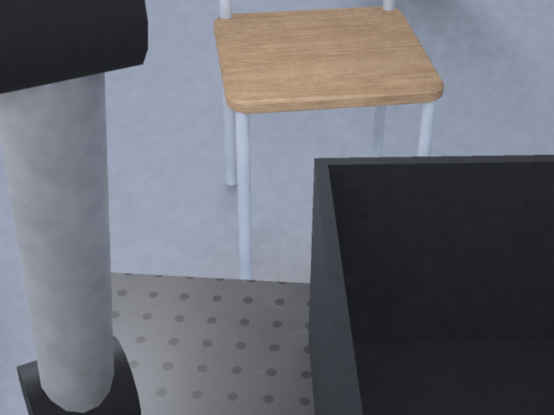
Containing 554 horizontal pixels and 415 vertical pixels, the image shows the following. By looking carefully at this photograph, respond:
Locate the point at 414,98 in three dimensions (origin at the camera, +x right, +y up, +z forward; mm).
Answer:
(272, 215, 1771)

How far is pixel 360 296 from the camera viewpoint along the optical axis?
2.860ft

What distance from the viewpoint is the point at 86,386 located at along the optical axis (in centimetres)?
65.5

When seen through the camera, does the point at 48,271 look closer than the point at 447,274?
Yes

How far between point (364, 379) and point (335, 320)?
26.6cm

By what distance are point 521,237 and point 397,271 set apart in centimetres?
11.9

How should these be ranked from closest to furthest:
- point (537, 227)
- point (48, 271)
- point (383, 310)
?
point (48, 271), point (537, 227), point (383, 310)

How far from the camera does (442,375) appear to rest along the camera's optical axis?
0.873m

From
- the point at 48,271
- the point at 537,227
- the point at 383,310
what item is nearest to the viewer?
the point at 48,271

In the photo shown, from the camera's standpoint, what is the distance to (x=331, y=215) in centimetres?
72.0

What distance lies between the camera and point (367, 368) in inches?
34.64

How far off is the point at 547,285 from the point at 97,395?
45.0 centimetres

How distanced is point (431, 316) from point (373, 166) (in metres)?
0.194

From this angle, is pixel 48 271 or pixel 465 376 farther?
pixel 465 376

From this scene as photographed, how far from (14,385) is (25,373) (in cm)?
112.9

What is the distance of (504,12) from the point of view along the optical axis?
3184 mm

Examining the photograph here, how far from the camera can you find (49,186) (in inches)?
18.77

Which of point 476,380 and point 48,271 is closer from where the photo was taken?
point 48,271

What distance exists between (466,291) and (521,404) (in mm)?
117

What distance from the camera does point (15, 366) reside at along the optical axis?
5.873 ft

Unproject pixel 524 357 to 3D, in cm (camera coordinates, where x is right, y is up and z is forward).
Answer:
(24.7, -15.0, 89.3)

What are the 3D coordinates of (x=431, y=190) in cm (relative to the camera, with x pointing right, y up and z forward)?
(13.8, 1.5, 80.0)

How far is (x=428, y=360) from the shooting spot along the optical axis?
889 millimetres
